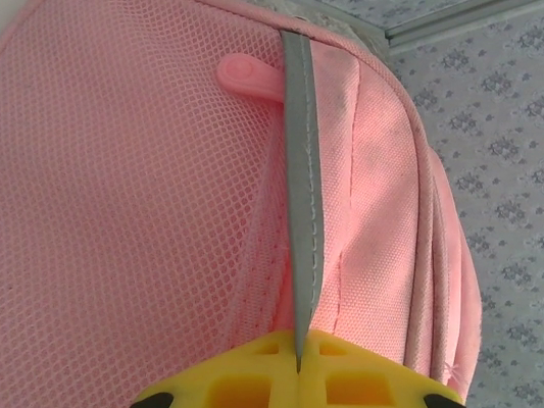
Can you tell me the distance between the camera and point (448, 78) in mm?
743

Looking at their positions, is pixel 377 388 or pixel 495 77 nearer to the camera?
pixel 377 388

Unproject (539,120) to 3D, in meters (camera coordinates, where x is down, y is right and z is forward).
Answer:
(-0.141, 0.455, 0.660)

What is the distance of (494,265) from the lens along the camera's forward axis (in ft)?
2.442

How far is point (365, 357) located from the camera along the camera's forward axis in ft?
0.246

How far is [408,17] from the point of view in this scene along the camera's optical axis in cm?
71.9

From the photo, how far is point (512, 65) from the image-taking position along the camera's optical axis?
0.672 m

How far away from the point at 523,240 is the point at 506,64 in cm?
31.3

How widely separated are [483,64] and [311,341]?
77.4 centimetres

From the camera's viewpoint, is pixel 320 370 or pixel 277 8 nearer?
pixel 320 370

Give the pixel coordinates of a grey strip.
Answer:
(300, 263)

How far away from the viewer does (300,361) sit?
2.92 inches

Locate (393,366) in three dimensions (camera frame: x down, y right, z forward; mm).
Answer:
(29, 22, 71)

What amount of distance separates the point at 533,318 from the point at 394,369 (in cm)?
81.2

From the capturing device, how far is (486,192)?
0.734 m

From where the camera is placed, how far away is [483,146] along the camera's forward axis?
2.378 ft

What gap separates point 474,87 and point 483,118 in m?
0.060

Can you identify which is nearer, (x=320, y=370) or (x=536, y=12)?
(x=320, y=370)
